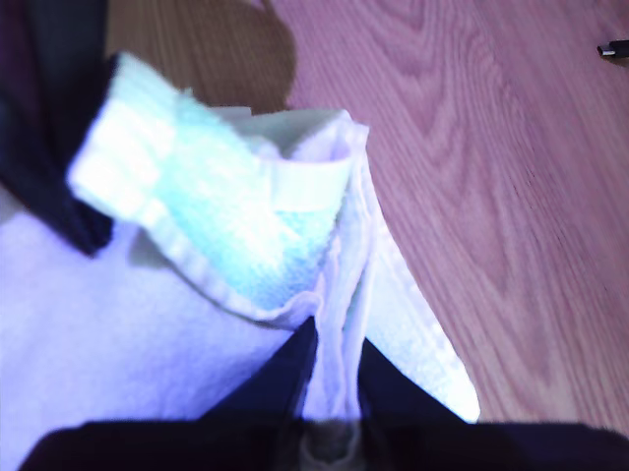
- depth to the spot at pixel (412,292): 141 mm.
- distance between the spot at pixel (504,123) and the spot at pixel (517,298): 87 mm.
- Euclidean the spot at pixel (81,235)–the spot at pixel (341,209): 67 mm.
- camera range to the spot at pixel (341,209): 131 mm.
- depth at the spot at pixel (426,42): 215 mm.
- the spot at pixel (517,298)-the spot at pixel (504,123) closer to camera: The spot at pixel (517,298).
